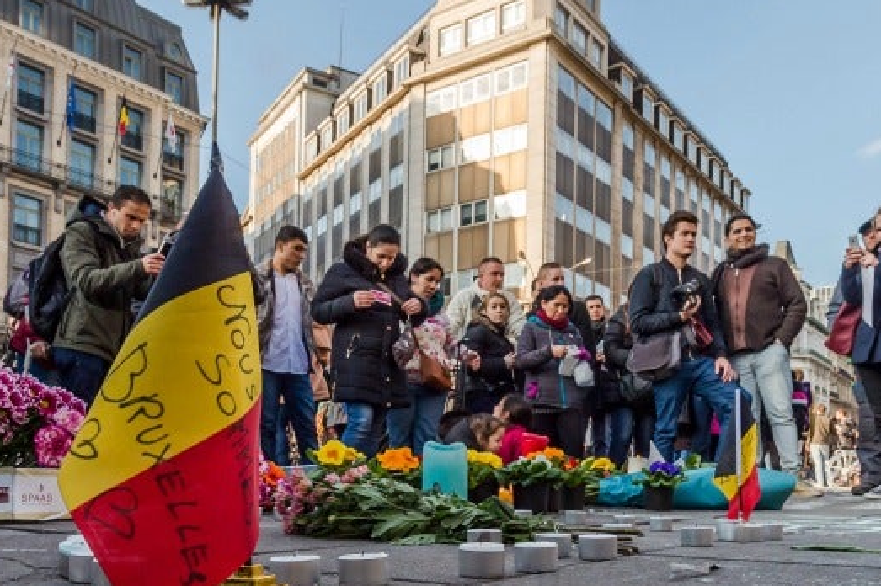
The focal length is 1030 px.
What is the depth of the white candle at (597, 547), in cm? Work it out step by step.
Endpoints: (577, 547), (617, 547)
True span: about 11.6 cm
Span in pixels = 617 - 577 = 40 px
Distance = focal length * true span / span in pixels = 1030 * 11.6 / 40 = 298.7 cm
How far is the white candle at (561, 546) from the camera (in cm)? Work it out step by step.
Endpoints: (534, 539), (573, 541)
True span: about 11.6 cm
Span in pixels = sqrt((573 - 534)^2 + (541 - 539)^2) = 39 px
Distance = focal length * true span / span in pixels = 1030 * 11.6 / 39 = 306.4 cm
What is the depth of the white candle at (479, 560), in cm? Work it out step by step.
Endpoints: (457, 560), (507, 560)
True span: about 12.2 cm
Span in pixels = 507 - 457 = 50 px
Distance = focal length * true span / span in pixels = 1030 * 12.2 / 50 = 251.3 cm
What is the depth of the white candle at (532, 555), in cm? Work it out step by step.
Endpoints: (513, 557), (557, 557)
True span: about 11.4 cm
Span in pixels = 557 - 513 = 44 px
Distance = focal length * true span / span in pixels = 1030 * 11.4 / 44 = 266.9 cm
